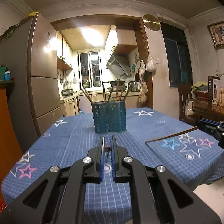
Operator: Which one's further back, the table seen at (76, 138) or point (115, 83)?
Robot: Point (115, 83).
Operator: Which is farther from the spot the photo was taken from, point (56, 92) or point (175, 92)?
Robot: Point (175, 92).
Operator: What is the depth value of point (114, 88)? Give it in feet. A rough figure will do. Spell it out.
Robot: Seven feet.
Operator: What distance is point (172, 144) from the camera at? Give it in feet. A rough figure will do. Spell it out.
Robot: One foot.
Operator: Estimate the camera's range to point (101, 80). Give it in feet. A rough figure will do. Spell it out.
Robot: Twelve feet.
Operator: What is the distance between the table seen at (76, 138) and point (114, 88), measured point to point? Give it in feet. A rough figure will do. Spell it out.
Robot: Six feet.
